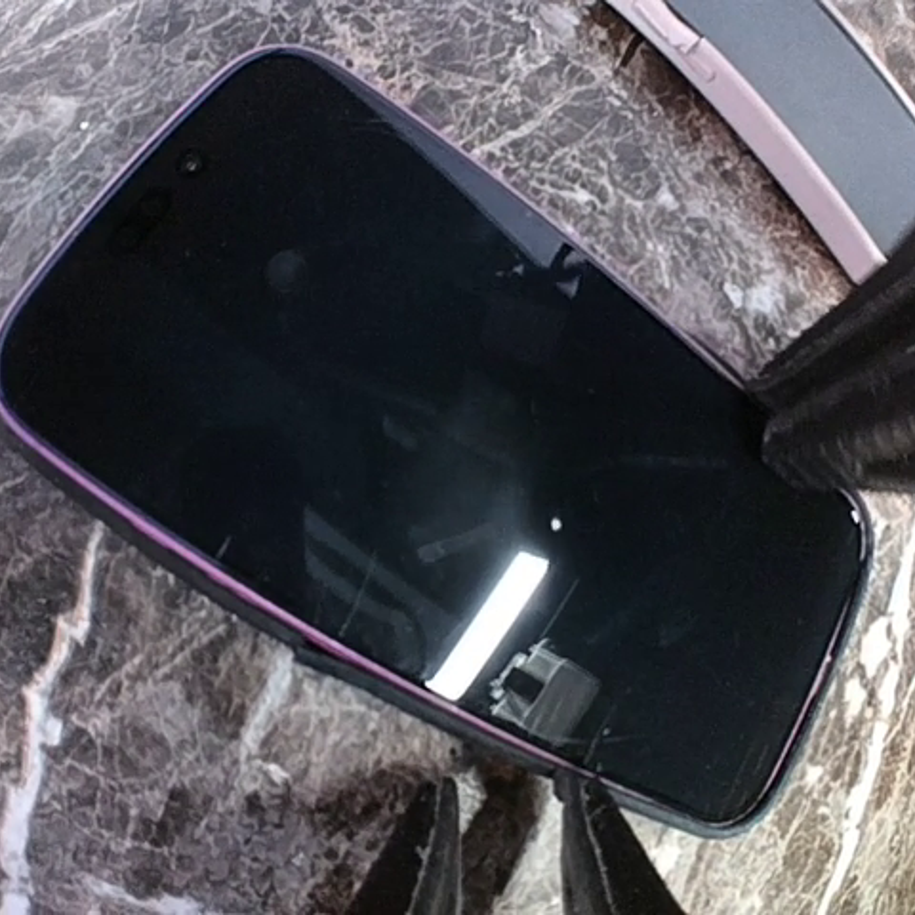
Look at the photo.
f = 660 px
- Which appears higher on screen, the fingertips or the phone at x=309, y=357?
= the phone at x=309, y=357
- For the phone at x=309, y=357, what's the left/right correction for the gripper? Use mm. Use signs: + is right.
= -27
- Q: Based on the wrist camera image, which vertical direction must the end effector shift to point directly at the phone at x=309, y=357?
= up
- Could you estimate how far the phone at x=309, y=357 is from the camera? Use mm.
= 82
